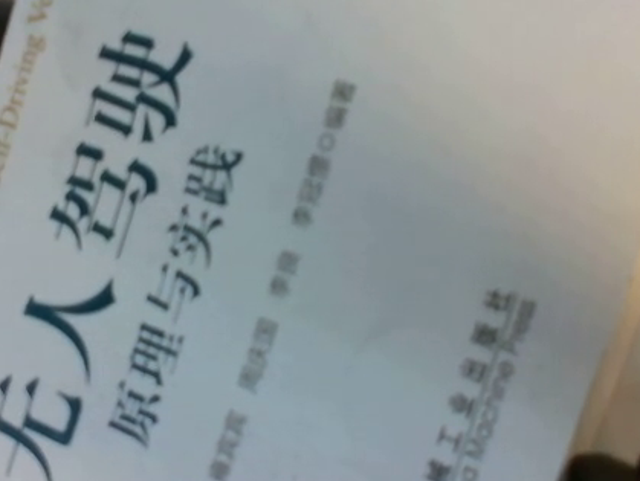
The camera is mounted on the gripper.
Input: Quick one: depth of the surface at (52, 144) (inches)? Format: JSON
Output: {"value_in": 5.4}
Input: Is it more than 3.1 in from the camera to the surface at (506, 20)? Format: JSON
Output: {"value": true}
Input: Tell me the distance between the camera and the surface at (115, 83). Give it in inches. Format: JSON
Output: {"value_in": 5.2}
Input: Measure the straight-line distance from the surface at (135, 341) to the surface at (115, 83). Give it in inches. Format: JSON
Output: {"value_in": 1.5}
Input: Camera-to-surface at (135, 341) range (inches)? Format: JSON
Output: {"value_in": 5.1}
